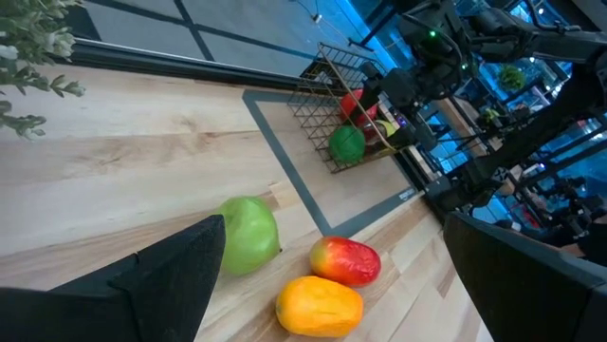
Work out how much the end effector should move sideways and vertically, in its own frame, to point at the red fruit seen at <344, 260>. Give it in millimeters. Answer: You'd move 34 millimeters right and 164 millimeters down.
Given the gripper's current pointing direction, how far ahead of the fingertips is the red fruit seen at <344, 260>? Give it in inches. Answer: Still 8.3 inches.
